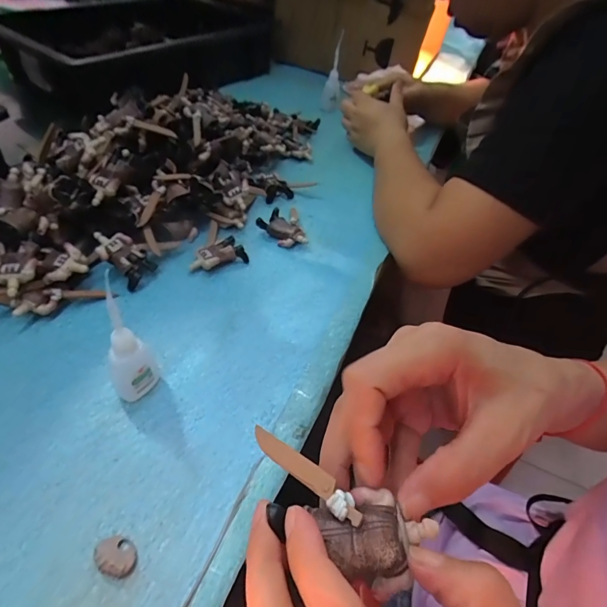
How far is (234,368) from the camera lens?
1.087 feet

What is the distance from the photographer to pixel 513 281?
22.98 inches

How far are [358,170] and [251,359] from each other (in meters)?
0.379

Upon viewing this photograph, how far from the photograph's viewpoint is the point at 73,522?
9.57 inches

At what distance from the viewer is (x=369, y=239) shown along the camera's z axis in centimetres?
48.2

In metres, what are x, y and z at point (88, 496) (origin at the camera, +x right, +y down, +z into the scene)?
(-0.140, 0.125, 0.254)

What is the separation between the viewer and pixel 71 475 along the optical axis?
0.858 ft

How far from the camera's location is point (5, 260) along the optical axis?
324mm

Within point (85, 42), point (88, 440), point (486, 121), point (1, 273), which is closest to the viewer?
point (88, 440)

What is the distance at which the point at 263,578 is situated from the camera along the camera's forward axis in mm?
130

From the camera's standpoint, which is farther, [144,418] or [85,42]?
[85,42]

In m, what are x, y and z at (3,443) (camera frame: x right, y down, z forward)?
(-0.206, 0.096, 0.269)

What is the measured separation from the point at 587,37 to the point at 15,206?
550mm

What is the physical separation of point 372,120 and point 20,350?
0.511m

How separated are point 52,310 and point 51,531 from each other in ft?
0.592

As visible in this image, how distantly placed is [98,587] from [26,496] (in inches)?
3.01

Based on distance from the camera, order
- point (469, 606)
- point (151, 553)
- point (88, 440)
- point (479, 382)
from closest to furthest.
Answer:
point (469, 606) < point (479, 382) < point (151, 553) < point (88, 440)

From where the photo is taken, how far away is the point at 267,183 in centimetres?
50.7

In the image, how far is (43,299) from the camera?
0.336 meters

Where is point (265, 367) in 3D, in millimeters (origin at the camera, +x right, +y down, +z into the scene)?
(-33, 55, 337)

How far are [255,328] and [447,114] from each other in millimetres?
579

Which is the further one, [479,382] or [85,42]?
[85,42]
